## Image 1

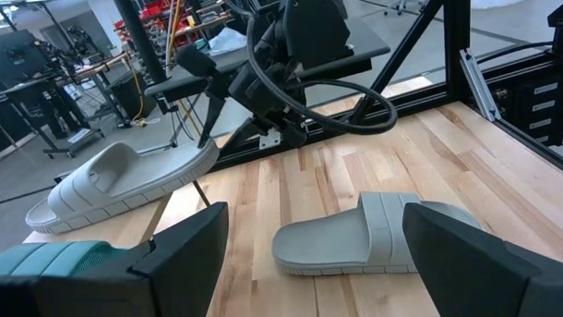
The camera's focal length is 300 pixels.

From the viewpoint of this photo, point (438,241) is 0.084 metres away.
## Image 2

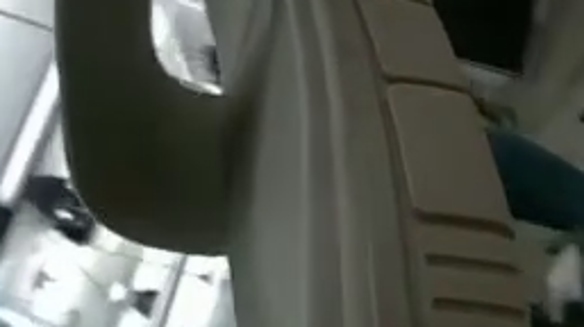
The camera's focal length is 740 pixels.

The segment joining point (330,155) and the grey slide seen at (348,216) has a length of 0.009 metres.
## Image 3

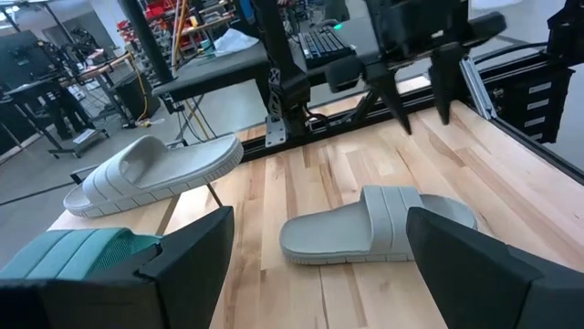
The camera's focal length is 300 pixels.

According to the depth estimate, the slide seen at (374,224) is 0.361 metres from the camera.
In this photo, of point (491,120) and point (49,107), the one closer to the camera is point (491,120).
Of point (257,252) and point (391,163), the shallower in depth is point (257,252).
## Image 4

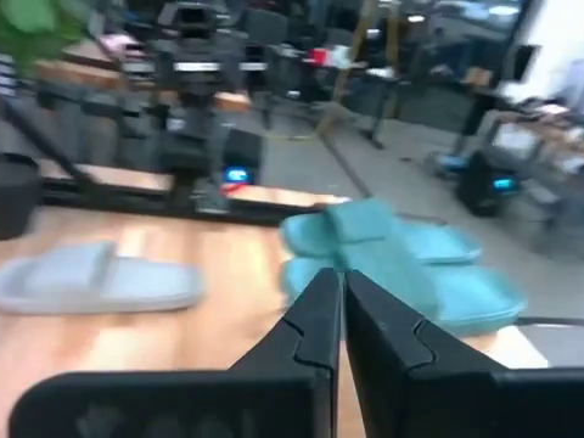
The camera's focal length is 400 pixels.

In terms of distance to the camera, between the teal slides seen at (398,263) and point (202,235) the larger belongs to point (202,235).
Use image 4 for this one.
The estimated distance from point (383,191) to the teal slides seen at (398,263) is 3.226 metres.
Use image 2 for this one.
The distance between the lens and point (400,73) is 0.094 metres.
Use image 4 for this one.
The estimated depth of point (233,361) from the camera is 0.500 metres.
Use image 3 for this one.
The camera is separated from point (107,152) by 3.339 metres.
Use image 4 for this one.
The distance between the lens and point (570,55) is 3.686 metres.
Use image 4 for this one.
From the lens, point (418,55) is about 4.608 metres away.
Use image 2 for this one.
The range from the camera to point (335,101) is 0.090 metres.
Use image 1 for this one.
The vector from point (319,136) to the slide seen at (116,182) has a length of 0.416 metres.
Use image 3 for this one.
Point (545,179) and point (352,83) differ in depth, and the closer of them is point (352,83).
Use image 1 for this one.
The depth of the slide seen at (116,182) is 0.372 metres.
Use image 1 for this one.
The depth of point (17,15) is 3.766 metres.
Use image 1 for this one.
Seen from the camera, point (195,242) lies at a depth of 0.077 metres.
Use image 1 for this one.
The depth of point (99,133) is 3.816 metres.
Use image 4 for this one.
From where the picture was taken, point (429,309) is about 0.348 metres away.
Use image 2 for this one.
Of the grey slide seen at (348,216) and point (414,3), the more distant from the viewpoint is point (414,3).
